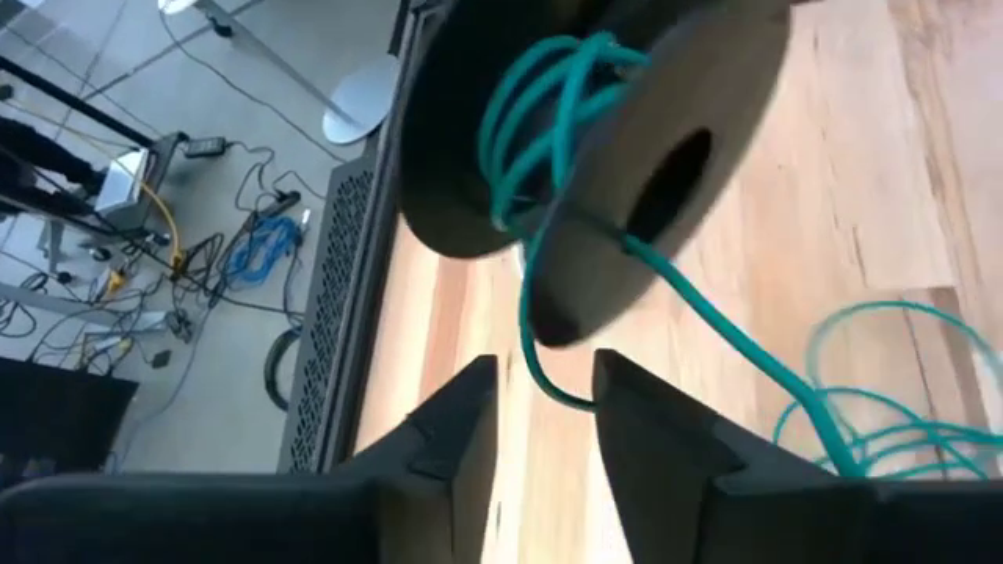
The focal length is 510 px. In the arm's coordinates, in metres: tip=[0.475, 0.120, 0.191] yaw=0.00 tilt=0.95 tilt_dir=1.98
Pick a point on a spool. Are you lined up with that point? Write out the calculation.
Spool: pixel (660, 151)
Spot straight below the gripper: (711, 480)
Gap right in the image ≈ 0.035 m, ignoring height (the point only appears left of the landing spot because of the viewpoint)
Gap up in the image ≈ 0.021 m
Image right, in the arm's axes = (cos(yaw), sin(yaw)) = (cos(0.00), sin(0.00)) = (1.000, 0.000)
Image up, in the arm's axes = (-sin(yaw), cos(yaw)) = (0.000, 1.000)
Move = gap right × image right + gap up × image up = 0.035 × (1.000, 0.000) + 0.021 × (0.000, 1.000) = (0.035, 0.021) m
Target = tip + move = (0.475, 0.120) + (0.035, 0.021) = (0.510, 0.141) m
Distance to move = √(0.035² + 0.021²) = 0.041 m
Lined up (within 0.02 m)? 0.041 ≥ 0.02, so no
